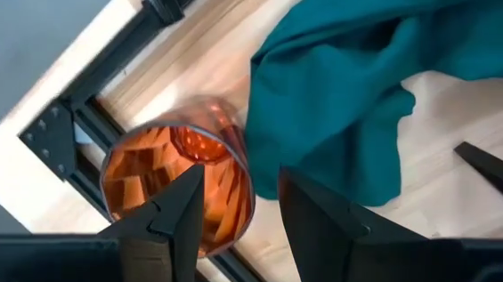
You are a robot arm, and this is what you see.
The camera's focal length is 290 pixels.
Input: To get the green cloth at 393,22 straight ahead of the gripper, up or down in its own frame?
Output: up
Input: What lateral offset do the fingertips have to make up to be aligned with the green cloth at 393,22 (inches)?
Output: right by 4.1 in
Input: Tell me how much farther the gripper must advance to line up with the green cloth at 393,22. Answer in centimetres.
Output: 10.7 cm
